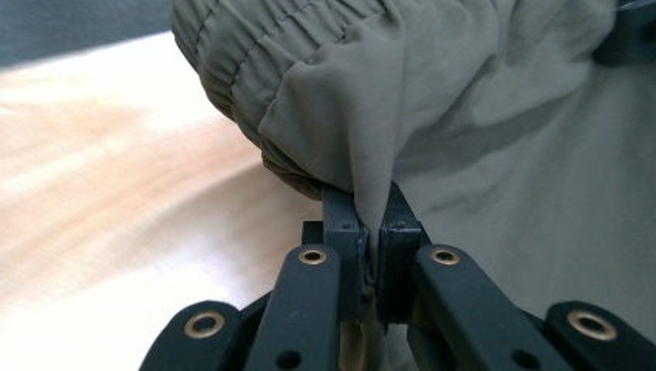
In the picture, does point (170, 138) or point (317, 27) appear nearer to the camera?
point (317, 27)

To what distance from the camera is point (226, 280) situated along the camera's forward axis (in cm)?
17.5

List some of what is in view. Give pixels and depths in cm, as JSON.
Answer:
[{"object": "cloth", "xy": [478, 116], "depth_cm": 15.2}]

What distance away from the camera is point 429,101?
10.8 cm

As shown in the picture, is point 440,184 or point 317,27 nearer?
point 317,27

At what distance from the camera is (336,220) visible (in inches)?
3.35

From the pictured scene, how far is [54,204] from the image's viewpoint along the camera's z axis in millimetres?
172

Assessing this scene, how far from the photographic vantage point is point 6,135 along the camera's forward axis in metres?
0.183

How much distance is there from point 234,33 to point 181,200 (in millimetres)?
121

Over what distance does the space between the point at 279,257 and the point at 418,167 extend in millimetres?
90

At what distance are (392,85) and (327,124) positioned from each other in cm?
2.0

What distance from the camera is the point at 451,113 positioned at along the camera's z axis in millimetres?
139

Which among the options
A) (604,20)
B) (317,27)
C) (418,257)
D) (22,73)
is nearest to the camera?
(418,257)

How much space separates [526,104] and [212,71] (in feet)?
0.498

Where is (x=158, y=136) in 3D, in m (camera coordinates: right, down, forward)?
(-0.103, -0.030, 0.203)

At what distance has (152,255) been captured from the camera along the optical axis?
0.173 m

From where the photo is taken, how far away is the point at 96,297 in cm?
15.9

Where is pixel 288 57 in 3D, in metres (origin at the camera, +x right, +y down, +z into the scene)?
(-0.011, -0.036, 0.094)
